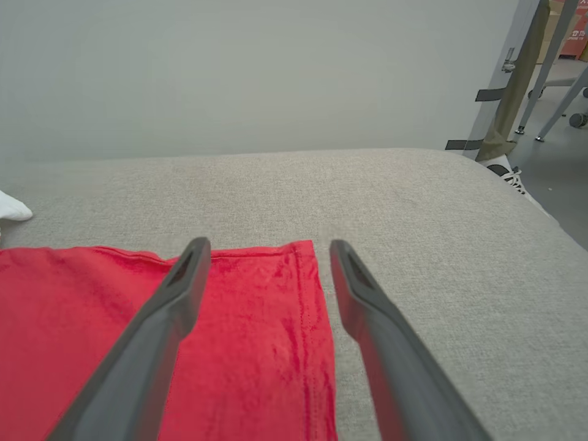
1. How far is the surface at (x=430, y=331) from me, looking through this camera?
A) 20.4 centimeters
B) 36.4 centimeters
A
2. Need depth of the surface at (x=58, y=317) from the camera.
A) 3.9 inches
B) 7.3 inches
B
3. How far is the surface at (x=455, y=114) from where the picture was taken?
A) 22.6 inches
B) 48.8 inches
A
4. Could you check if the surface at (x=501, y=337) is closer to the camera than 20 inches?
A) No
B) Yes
B
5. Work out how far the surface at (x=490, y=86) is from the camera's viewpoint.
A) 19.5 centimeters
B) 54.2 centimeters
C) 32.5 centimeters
B
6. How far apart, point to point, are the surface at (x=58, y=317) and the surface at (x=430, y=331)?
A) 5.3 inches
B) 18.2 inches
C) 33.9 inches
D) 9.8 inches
D
